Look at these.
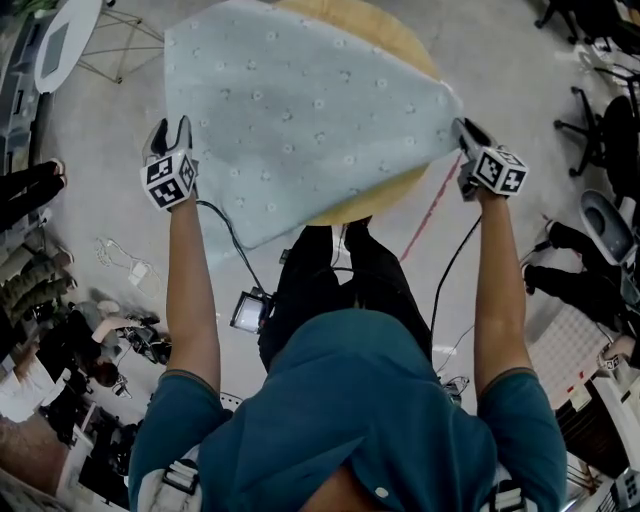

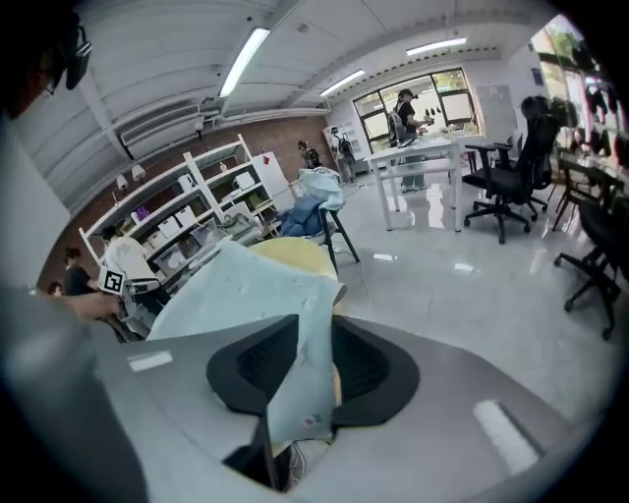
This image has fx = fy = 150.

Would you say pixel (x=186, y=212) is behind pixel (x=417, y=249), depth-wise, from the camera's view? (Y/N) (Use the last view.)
Y.

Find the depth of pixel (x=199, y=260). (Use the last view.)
About 1.06m.

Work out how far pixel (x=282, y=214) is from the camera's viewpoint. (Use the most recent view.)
About 1.24m.

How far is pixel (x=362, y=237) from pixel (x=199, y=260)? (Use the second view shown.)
About 1.65m.

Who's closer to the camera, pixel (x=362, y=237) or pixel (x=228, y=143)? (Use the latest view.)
Pixel (x=362, y=237).

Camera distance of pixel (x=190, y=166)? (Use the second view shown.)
About 1.67m.

